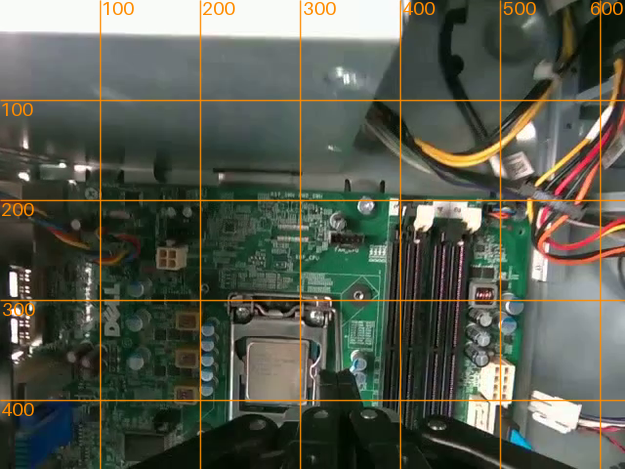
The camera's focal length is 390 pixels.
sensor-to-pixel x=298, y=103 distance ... 7 cm.
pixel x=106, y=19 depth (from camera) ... 4 cm.
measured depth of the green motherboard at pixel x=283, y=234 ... 19 cm.
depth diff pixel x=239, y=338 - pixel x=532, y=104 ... 6 cm.
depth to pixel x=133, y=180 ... 20 cm.
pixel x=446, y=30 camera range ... 19 cm.
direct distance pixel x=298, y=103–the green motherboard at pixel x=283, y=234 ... 12 cm.
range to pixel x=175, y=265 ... 18 cm.
